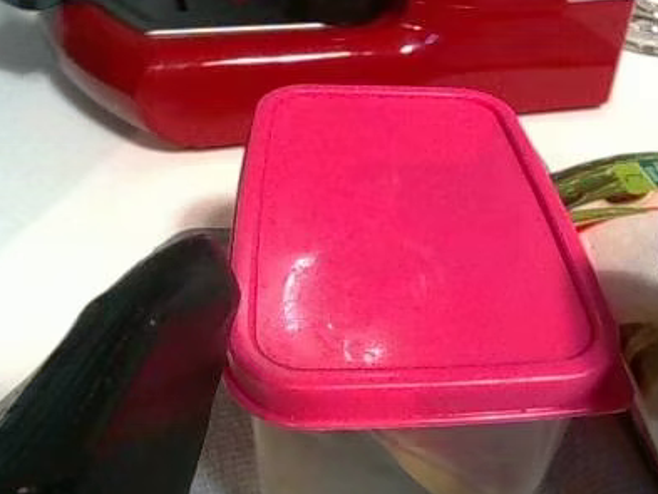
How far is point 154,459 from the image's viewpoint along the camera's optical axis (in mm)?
76

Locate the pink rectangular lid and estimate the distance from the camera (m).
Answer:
(409, 240), 0.114 m

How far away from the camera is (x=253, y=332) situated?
101 mm

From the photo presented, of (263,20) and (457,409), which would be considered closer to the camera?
(457,409)

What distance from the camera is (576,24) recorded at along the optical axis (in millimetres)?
271

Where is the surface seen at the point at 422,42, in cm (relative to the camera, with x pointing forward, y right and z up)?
(26.5, 3.7, 8.1)

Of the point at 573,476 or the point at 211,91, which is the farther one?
the point at 211,91

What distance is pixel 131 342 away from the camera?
7.4 cm

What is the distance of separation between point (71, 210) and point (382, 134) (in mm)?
146

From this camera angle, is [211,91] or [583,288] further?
[211,91]

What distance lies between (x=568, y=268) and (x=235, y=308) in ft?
0.17

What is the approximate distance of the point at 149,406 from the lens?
74mm

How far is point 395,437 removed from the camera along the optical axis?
10.1 centimetres

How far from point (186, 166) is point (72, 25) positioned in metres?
0.07

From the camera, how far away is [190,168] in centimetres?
26.4

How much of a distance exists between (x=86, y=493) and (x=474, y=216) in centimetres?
7.8

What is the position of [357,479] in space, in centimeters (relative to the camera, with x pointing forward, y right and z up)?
(11.4, 0.5, -3.8)

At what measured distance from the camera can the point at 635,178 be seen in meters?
0.15
